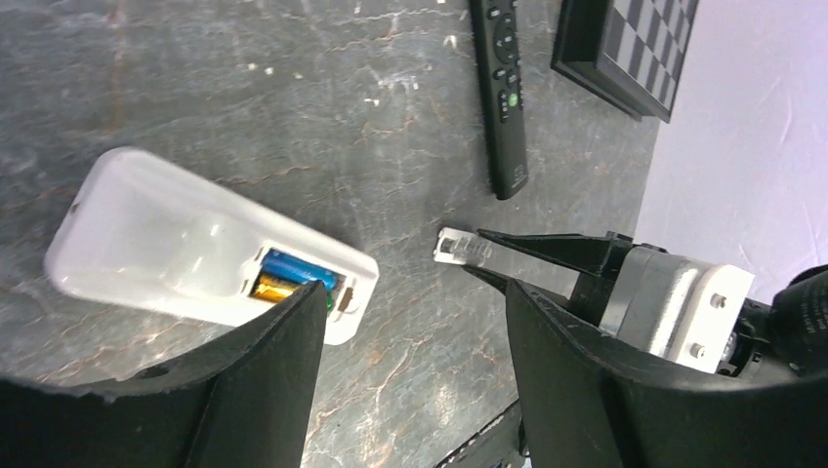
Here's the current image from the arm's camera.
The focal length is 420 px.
end effector tip to the brownish-gold battery near (271, 288) distance: 2.5 inches.
distance from fingertips to the blue battery near (283, 265): 2.4 inches.
the black remote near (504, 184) distance along gripper axis: 5.8 inches.
the black remote left/right of gripper: Right.
the checkerboard near (647, 23) side-to-side offset from the gripper axis: 8.8 inches right.
